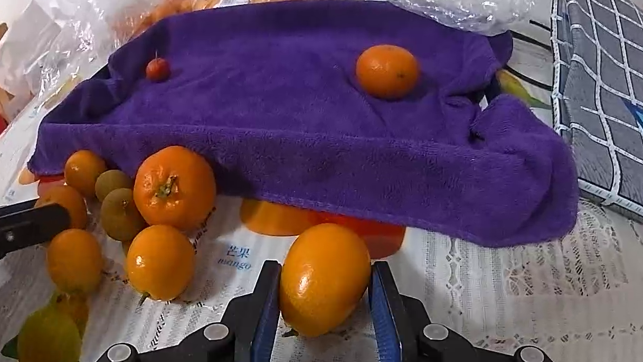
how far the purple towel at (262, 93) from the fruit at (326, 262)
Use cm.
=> 16.0
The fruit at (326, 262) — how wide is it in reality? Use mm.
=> 29
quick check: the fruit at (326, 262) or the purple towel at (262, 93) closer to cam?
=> fruit
